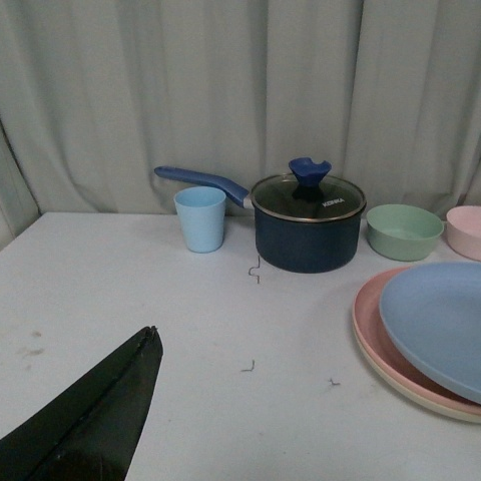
The pink plate at column 381, row 353 sits 423 millimeters from the camera.
The blue plate at column 441, row 310 sits 484 millimeters from the camera.
The pink plate at column 381, row 353 lies to the gripper's right.
I need to move sideways to line up with the blue plate at column 441, row 310, and the move is 188 millimeters right.
